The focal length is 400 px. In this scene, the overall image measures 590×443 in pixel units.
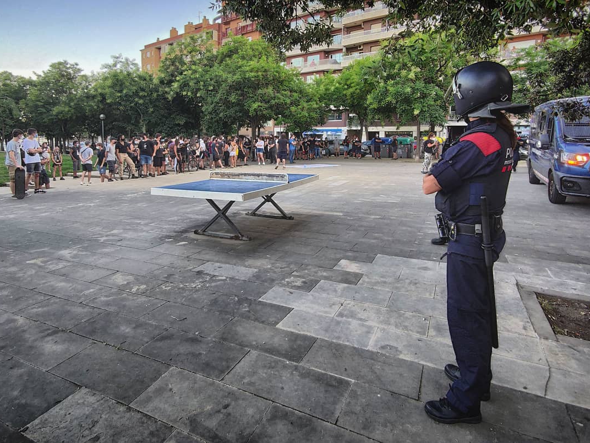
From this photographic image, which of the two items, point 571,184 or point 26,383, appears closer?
point 26,383

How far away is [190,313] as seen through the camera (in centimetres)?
344

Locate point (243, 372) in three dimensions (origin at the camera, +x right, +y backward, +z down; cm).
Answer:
(-34, -257, 98)

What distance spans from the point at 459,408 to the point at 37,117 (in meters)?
46.4

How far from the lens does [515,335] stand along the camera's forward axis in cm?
313

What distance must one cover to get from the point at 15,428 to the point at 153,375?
2.47 feet

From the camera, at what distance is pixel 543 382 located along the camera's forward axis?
99.8 inches

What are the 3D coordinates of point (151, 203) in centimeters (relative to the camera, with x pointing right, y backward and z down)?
(-353, -961, -45)

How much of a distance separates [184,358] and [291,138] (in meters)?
24.0

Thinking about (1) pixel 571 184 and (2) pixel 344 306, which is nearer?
(2) pixel 344 306

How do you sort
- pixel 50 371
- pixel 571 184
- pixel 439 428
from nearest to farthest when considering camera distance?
pixel 439 428 → pixel 50 371 → pixel 571 184

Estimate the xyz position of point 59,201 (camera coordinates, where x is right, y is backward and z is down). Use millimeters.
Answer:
(-5993, -9847, -497)

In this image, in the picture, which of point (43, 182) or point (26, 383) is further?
point (43, 182)

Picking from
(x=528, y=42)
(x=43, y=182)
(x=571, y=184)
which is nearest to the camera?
(x=571, y=184)

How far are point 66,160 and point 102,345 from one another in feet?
97.4

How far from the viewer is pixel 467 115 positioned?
234 centimetres

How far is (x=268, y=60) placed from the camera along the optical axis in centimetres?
2523

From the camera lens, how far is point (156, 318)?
131 inches

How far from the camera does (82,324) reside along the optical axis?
10.4 ft

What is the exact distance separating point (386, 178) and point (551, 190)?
6709 millimetres

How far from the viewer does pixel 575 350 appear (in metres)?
2.93

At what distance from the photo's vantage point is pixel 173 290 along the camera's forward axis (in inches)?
156

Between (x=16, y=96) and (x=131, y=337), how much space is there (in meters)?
53.3
